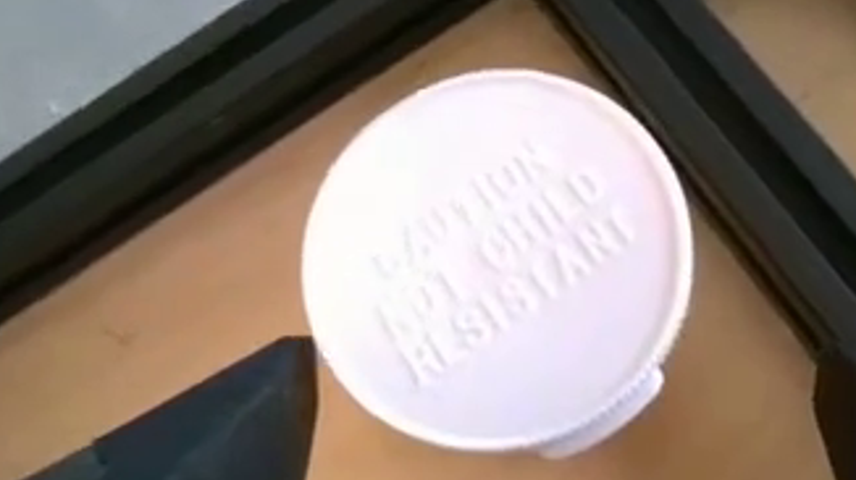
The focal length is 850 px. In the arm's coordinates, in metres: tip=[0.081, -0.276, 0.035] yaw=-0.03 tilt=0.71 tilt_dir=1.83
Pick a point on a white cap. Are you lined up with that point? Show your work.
White cap: pixel (497, 242)
Where the gripper would land if it went straight down: (576, 364)
Offset right in the picture ~ -0.005 m
Offset up in the picture ~ 0.011 m
Picture right, in the arm's axes = (cos(yaw), sin(yaw)) = (cos(-0.03), sin(-0.03)) = (1.000, -0.030)
Picture up, in the arm's axes = (-sin(yaw), cos(yaw)) = (0.030, 1.000)
Move = offset right * picture right + offset up * picture up = -0.005 * (1.000, -0.030) + 0.011 * (0.030, 1.000) = (-0.005, 0.011) m
Goal = tip + move = (0.081, -0.276) + (-0.005, 0.011) = (0.076, -0.265) m
Distance to move = sqrt((-0.005)**2 + 0.011**2) = 0.012 m
Lined up (within 0.02 m)? 0.012 < 0.02, so yes
